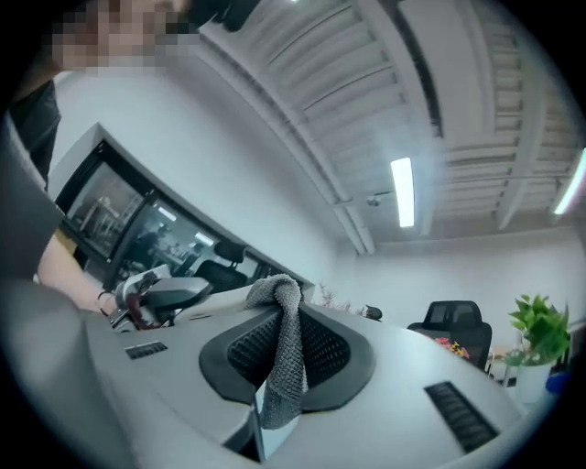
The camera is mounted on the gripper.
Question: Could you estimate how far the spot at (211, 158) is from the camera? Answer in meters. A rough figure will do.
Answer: 1.5 meters.

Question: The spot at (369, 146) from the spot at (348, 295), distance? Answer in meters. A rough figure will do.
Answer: 3.0 meters.

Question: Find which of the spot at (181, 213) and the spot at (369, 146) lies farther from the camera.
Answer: The spot at (369, 146).

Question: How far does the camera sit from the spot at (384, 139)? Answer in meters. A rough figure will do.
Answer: 1.5 meters.

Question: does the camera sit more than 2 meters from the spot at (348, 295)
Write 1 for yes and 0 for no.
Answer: 1

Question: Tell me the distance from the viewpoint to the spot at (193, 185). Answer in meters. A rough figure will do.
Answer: 1.3 meters.

